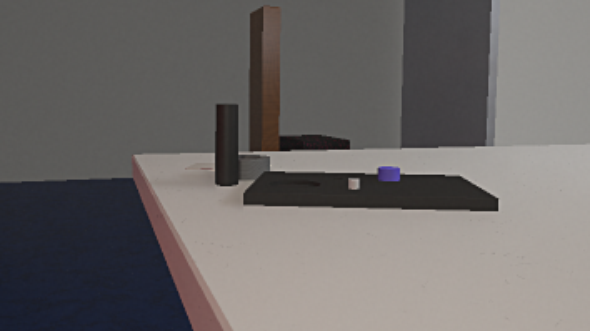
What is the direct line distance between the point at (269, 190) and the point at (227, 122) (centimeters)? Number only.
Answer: 9
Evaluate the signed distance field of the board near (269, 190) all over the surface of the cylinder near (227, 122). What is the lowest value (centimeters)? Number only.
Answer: 2
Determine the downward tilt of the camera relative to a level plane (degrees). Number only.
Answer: 7
